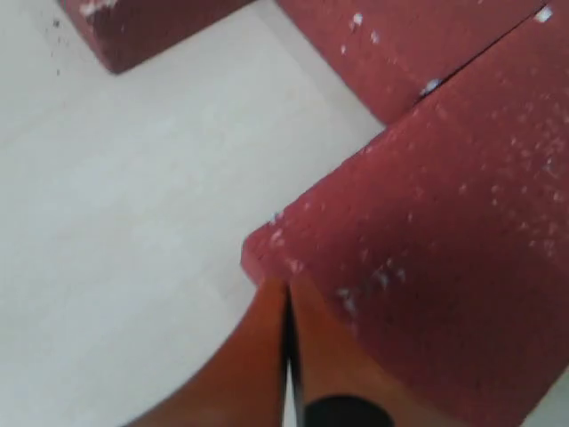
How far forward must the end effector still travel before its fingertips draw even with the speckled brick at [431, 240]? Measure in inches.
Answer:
2.2 inches
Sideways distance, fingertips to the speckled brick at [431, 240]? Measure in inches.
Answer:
Right: 2.3 inches
